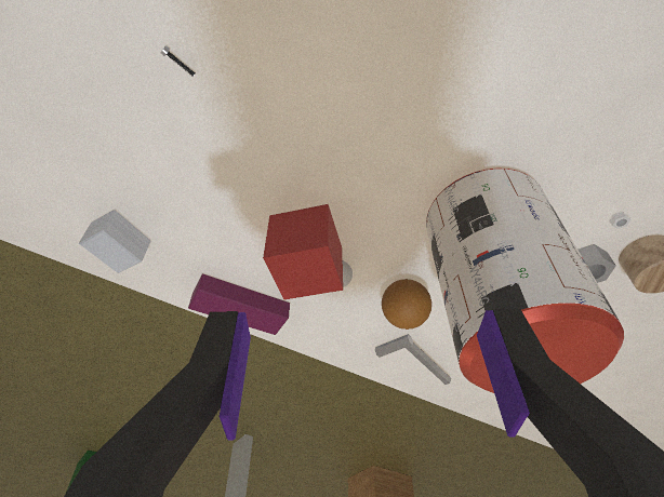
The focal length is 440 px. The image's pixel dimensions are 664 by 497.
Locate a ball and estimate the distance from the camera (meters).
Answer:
(407, 304), 0.304 meters

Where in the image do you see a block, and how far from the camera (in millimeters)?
[304, 252], 256 millimeters

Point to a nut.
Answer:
(620,219)

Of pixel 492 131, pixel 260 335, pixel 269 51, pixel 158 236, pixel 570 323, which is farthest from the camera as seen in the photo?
pixel 260 335

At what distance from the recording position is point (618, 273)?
0.327 metres

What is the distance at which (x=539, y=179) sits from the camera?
0.269 metres

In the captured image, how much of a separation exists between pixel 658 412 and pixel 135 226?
1.803 ft

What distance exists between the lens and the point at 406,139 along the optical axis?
0.821 feet

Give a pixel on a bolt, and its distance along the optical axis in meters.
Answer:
(176,61), 0.216 meters

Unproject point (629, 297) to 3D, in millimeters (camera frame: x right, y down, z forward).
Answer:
(232, 38, 346)

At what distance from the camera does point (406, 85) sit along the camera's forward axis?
229 mm

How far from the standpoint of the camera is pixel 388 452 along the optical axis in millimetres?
2704

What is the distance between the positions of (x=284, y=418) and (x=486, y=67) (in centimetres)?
241.7

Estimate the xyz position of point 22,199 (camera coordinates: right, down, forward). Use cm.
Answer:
(-19.4, -3.1, 27.8)

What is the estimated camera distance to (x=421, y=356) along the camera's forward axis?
38.7 cm

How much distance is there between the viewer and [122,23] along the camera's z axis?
0.681 feet

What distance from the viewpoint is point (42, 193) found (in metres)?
0.275

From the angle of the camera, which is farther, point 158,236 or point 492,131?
point 158,236

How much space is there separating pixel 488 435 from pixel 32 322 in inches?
93.40

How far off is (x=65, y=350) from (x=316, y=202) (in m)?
2.077

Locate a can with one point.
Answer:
(517,267)

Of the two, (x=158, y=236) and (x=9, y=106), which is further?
(x=158, y=236)
